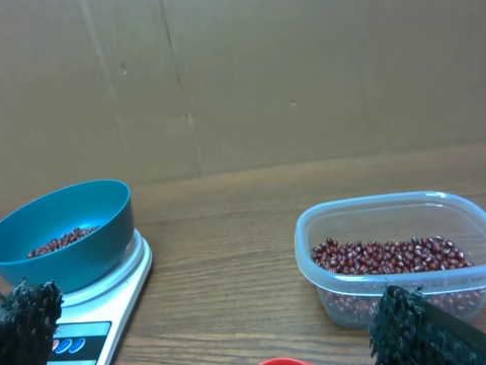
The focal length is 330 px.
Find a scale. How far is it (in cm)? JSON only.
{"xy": [98, 305], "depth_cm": 34.4}
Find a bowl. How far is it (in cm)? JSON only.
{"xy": [92, 203], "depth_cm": 44.9}
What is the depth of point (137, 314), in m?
0.355
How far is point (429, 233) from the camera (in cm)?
32.3
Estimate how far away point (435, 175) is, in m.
0.479
